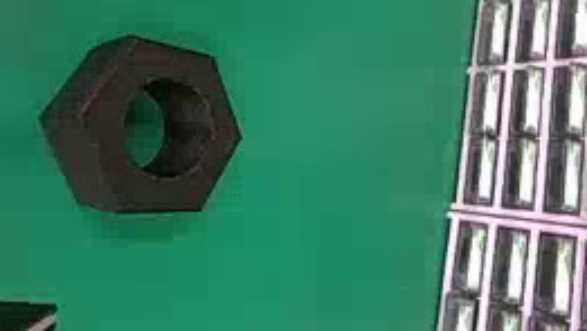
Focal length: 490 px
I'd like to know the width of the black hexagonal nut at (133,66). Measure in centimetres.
9.7 centimetres
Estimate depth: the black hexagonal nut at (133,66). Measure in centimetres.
23.3 centimetres
